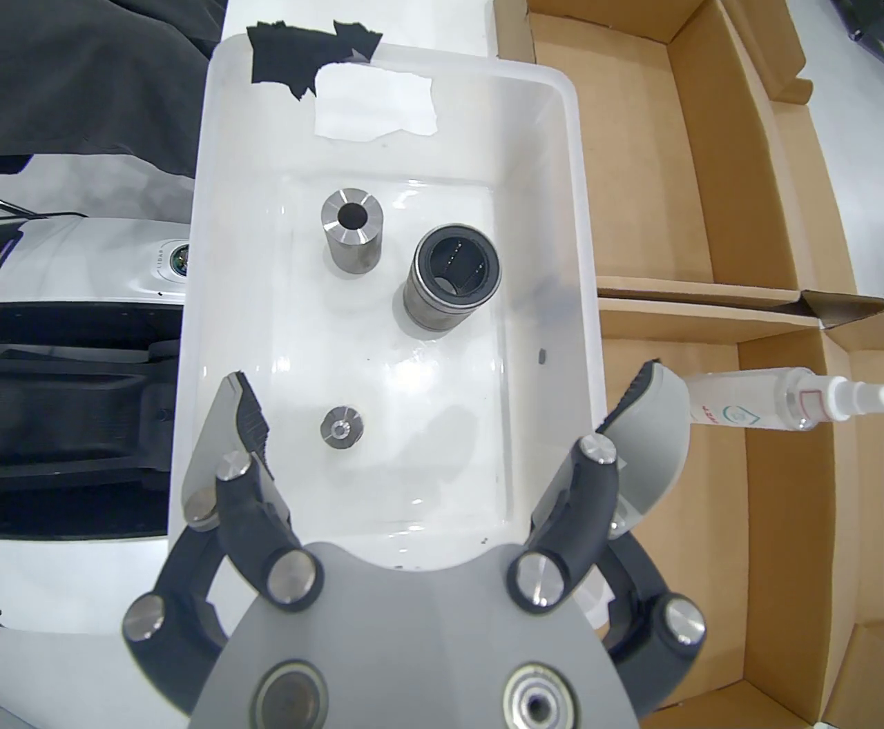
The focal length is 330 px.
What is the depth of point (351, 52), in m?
0.167
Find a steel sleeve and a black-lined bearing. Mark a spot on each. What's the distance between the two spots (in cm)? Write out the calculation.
Steel sleeve: pixel (352, 231), depth ≈ 20.2 cm
Black-lined bearing: pixel (447, 275), depth ≈ 23.7 cm
Gap in the image plane ≈ 6.2 cm
Depth gap = 23.7 - 20.2 = 3.5 cm
Total distance = sqrt(gap in the image plane^2 + depth gap^2) = sqrt(6.2^2 + 3.5^2) = 7.1 cm
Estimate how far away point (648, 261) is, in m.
0.289
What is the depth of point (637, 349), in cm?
27.5
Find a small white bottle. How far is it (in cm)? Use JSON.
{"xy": [761, 406], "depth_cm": 19.5}
